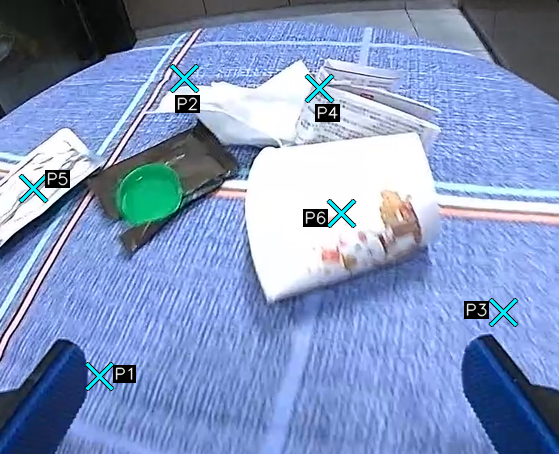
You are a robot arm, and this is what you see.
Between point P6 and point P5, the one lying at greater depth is point P5.
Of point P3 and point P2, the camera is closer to point P3.
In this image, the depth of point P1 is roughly 20 centimetres.
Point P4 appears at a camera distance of 22 centimetres.
